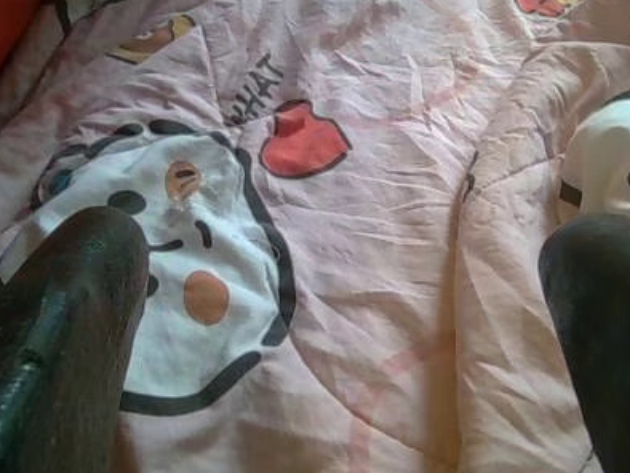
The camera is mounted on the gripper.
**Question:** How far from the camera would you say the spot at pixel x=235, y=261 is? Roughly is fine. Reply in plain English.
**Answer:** 355 mm.

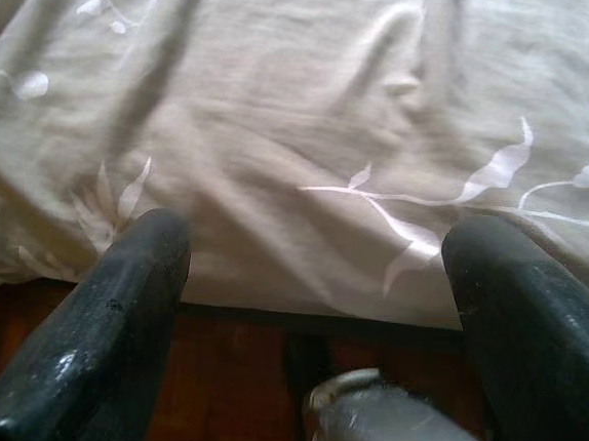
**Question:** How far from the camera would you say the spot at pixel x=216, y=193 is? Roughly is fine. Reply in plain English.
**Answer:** 224 mm.

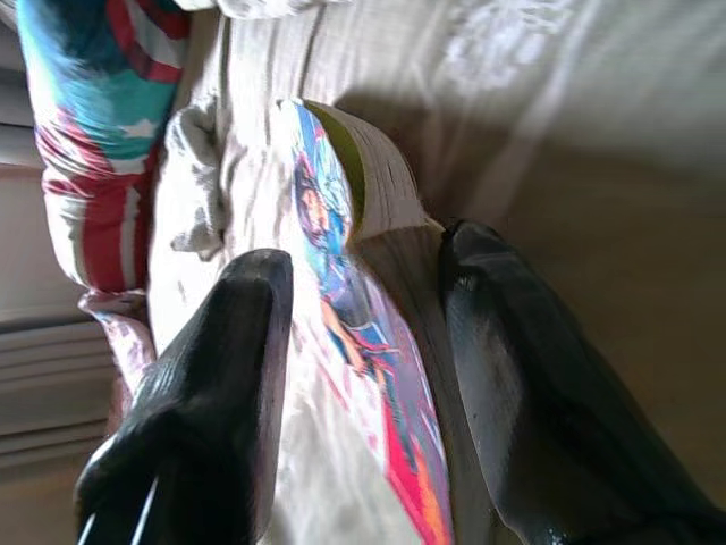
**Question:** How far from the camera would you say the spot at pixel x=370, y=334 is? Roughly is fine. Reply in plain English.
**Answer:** 143 mm.

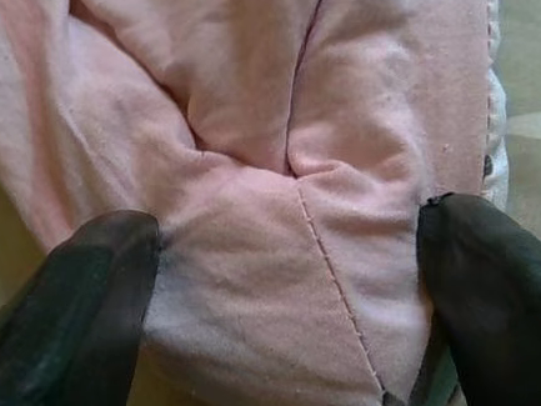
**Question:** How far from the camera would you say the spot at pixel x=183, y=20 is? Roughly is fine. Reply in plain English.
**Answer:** 109 mm.

